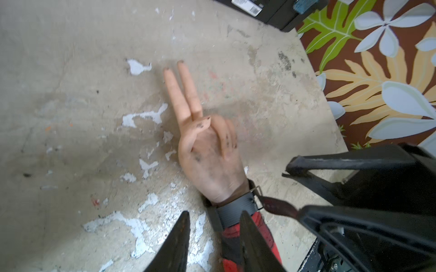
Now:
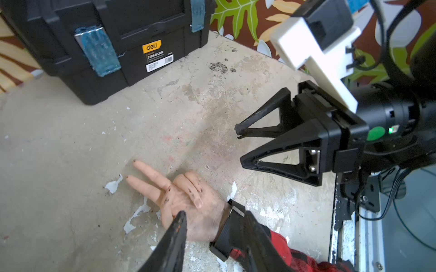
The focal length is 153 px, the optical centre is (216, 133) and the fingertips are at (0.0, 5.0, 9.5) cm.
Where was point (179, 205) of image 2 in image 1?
[203, 142]
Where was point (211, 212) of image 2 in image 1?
[231, 174]
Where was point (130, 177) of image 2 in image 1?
[170, 72]
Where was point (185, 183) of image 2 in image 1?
[225, 127]
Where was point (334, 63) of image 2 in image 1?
out of view
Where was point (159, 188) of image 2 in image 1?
[190, 110]
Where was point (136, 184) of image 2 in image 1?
[172, 84]
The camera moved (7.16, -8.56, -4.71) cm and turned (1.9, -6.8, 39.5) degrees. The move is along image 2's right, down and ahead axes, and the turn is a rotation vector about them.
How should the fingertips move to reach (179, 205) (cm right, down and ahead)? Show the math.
Same point in image 1: (203, 142)
Lens distortion: small
Corrected for the turn = (203, 142) rotated by (-1.9, 6.8, -39.5) degrees = (230, 147)
Disparity in y = 147 - 205 = -58 px
Pixels from centre = 147 - 133 = 14 px
Depth = (focal length * move down - pixels from centre * move ahead) / disparity = (153 * (-8.56) - 14 * (-4.71)) / (-58) = (-1309.68 - (-65.94)) / (-58) = -1243.74 / (-58) = 21.4 cm
Right of the camera: about -5.2 cm
Down from the camera: about 9.4 cm
Offset = (right, down, depth) - fingertips = (-5.2, 9.4, 21.4) - (0.0, 5.0, 9.5) = (-5.2, 4.4, 11.9) cm
Between the fingers? no
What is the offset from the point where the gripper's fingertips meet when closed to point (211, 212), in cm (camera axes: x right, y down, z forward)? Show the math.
Same point in image 1: (231, 174)
Lens distortion: small
Corrected for the turn = (231, 174) rotated by (-1.9, 6.8, -39.5) degrees = (274, 155)
Disparity in x = 274 - 211 = 63 px
Pixels from centre = 274 - 216 = 58 px
Depth = (focal length * move right - pixels from centre * move ahead) / disparity = (153 * 7.16 - 58 * (-4.71)) / 63 = (1095.48 - (-273.18)) / 63 = 1368.66 / 63 = 21.7 cm
Right of the camera: about -0.7 cm
Down from the camera: about 10.4 cm
Offset = (right, down, depth) - fingertips = (-0.7, 10.4, 21.7) - (0.0, 5.0, 9.5) = (-0.7, 5.4, 12.2) cm
Between the fingers? no
